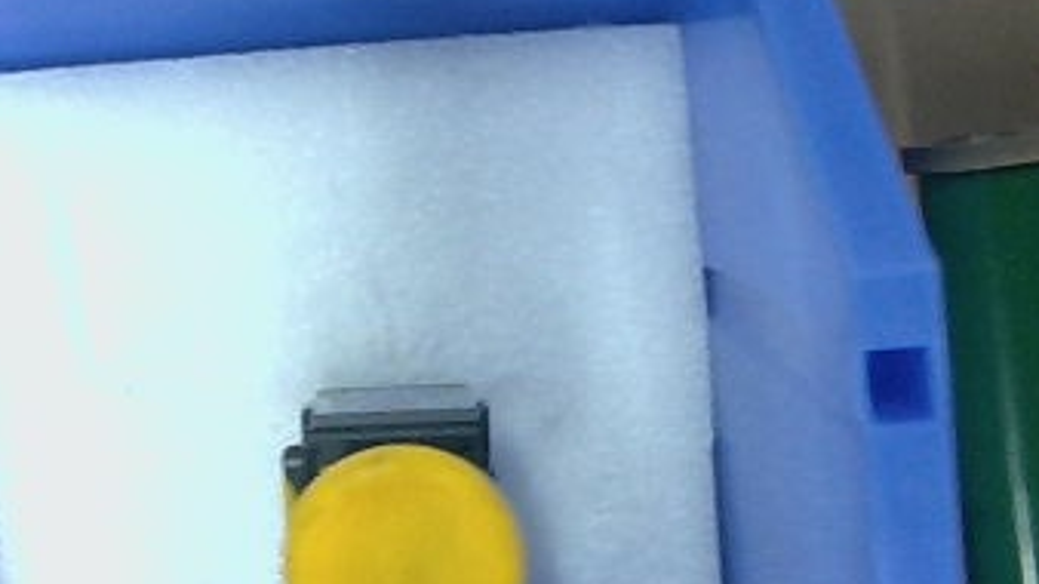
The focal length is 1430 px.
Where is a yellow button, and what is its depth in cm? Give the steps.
Position in the image: (410, 554)
Edge pixels: (287, 565), (524, 565)
Size in the image = 524 - 287 = 237 px
Real size ≈ 3.7 cm
Depth = focal length · real size / size in the image = 1430 · 3.7 / 237 = 22.3 cm
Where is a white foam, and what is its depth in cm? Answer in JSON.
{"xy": [142, 256], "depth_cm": 29.7}
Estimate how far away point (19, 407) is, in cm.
29.9
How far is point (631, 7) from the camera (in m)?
0.29
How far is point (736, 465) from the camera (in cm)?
27.7
